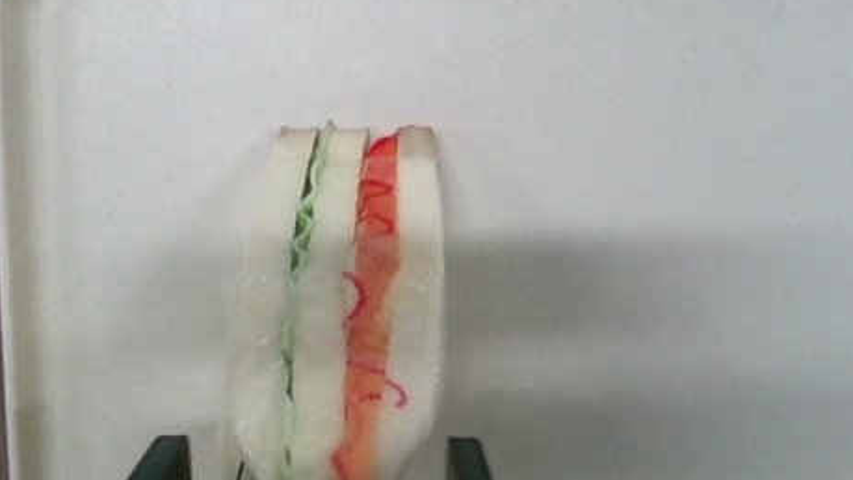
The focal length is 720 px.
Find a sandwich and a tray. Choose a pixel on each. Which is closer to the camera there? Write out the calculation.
Sandwich: pixel (342, 320), depth ≈ 15.9 cm
Tray: pixel (668, 151), depth ≈ 22.3 cm
Compare the depths: 15.9 < 22.3
Answer: sandwich
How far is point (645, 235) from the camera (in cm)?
22.6
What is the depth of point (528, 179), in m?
0.222
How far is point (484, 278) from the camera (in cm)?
22.6
